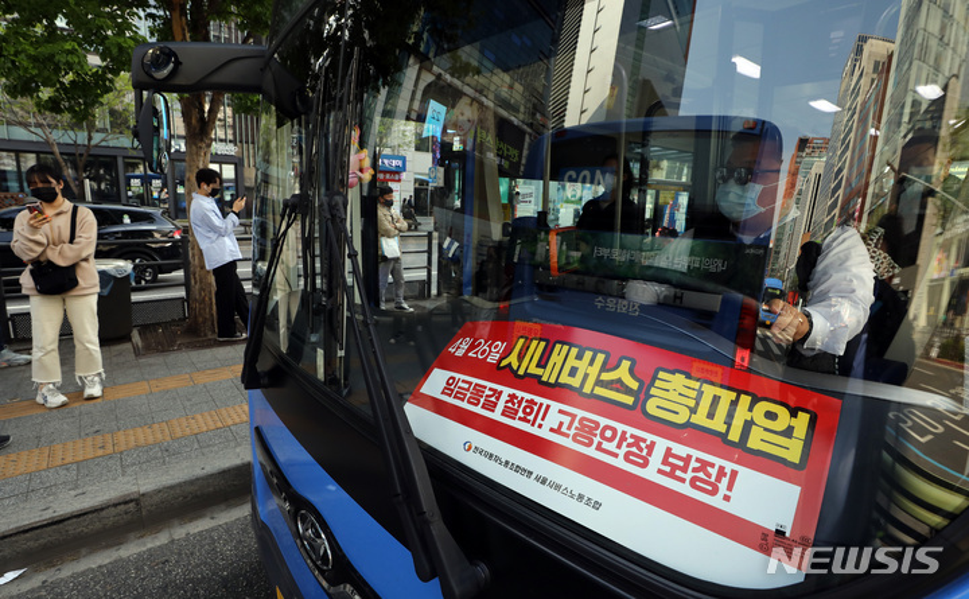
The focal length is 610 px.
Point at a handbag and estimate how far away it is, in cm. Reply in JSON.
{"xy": [55, 272], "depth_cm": 409.8}
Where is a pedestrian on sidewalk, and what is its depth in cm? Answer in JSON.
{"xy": [46, 311], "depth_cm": 417.7}
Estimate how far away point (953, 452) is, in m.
1.318
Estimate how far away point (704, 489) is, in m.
1.481
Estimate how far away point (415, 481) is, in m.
1.550
